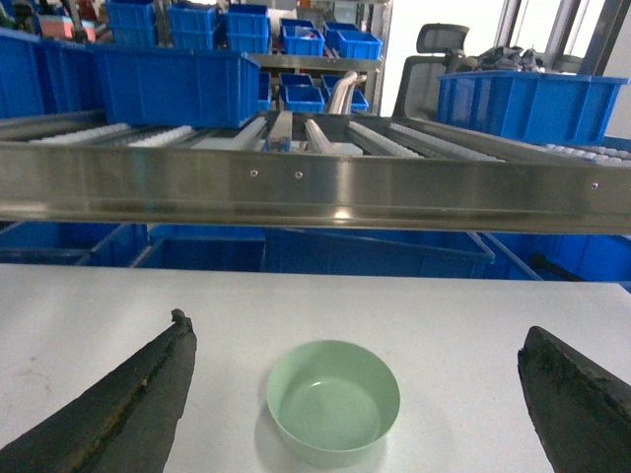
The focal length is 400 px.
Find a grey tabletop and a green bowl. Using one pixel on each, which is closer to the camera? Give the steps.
Grey tabletop: at (99, 305), depth ≈ 50.0 cm
Green bowl: at (333, 401), depth ≈ 39.6 cm
Depths: 39.6 < 50.0
Answer: green bowl
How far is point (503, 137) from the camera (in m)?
1.00
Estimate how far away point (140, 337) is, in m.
0.46
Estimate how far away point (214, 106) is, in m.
0.94
